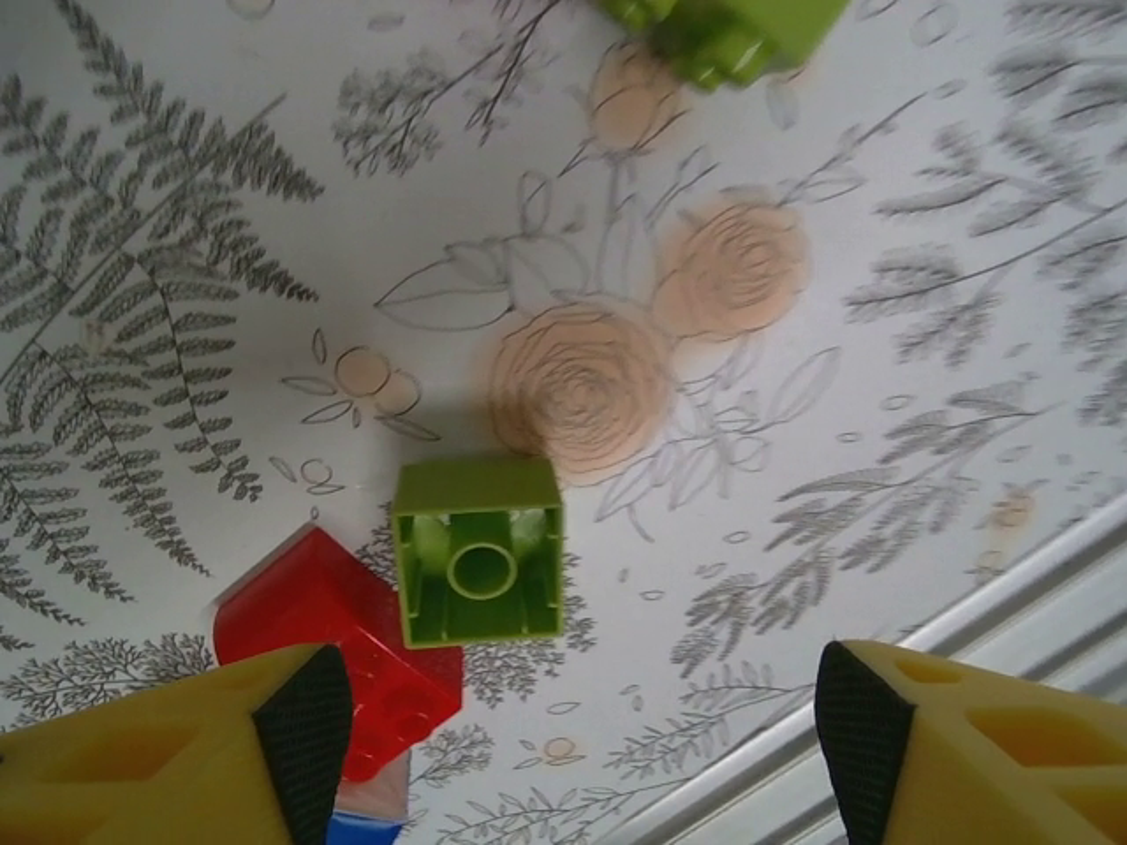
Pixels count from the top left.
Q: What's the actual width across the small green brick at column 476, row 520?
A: 3.1 cm
